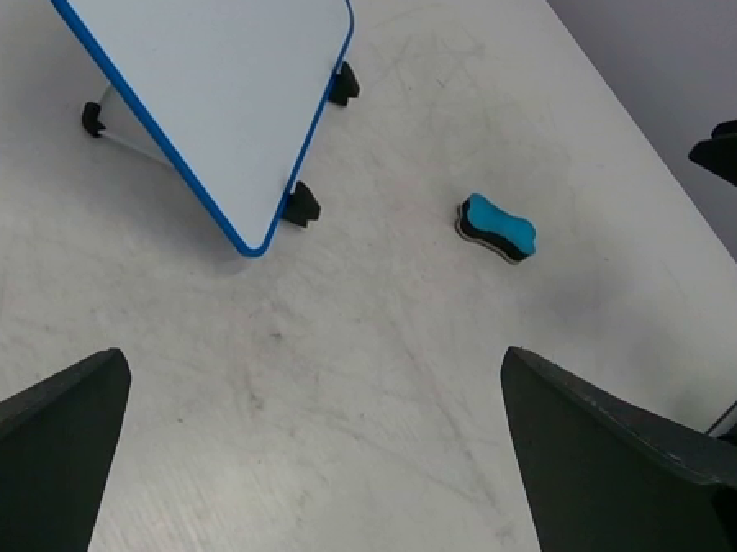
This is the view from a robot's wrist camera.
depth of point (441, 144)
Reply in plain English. In this image, the depth of point (441, 144) is roughly 611 mm.
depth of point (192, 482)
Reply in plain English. In this image, the depth of point (192, 482) is roughly 360 mm.
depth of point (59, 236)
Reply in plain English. In this image, the depth of point (59, 236) is roughly 385 mm.
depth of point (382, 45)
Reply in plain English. In this image, the depth of point (382, 45) is roughly 635 mm.
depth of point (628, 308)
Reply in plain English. In this image, the depth of point (628, 308) is roughly 644 mm.
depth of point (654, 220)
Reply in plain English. In this image, the depth of point (654, 220) is roughly 740 mm.
